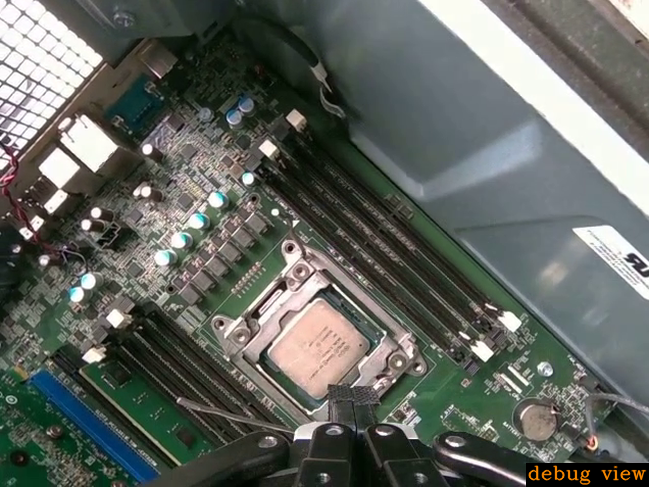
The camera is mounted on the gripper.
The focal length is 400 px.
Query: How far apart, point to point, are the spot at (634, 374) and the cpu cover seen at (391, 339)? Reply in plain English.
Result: They're about 109mm apart.
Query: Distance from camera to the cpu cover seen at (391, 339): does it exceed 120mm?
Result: yes
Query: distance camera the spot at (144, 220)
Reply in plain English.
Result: Its depth is about 216mm.
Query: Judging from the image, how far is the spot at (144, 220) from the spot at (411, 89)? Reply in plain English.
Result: Straight line: 157mm.
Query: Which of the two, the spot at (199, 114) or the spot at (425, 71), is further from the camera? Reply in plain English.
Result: The spot at (199, 114), by depth.
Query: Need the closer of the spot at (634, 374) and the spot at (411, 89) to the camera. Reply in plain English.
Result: The spot at (411, 89) is nearer.
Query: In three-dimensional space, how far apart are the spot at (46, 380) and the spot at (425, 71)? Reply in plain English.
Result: approx 234mm
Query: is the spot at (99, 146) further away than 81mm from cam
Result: yes
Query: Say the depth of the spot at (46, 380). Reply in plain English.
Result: 211mm or so.
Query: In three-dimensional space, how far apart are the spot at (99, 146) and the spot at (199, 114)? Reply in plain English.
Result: I get 53mm.
